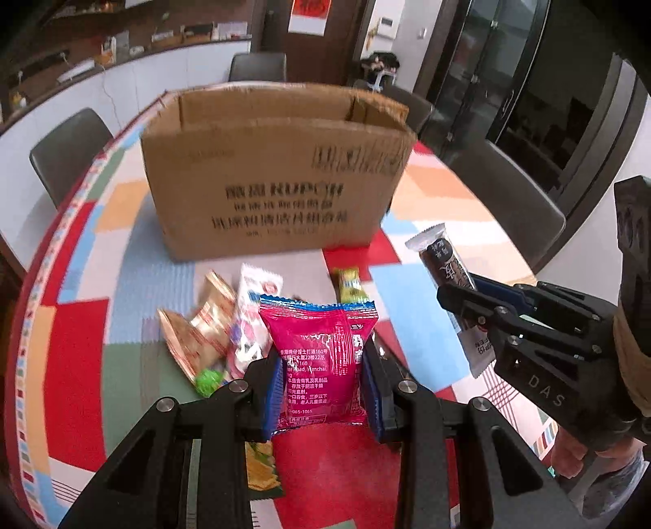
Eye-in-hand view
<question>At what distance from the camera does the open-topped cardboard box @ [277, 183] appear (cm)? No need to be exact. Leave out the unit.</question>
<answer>19</answer>
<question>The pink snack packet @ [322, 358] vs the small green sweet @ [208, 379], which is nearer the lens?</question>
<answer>pink snack packet</answer>
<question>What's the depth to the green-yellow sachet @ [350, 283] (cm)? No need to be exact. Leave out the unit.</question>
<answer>25</answer>
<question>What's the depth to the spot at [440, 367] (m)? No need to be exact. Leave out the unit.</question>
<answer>0.22</answer>
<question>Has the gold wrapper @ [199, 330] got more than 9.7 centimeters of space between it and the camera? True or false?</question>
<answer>true</answer>
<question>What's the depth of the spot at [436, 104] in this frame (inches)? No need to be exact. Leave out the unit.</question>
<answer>56</answer>
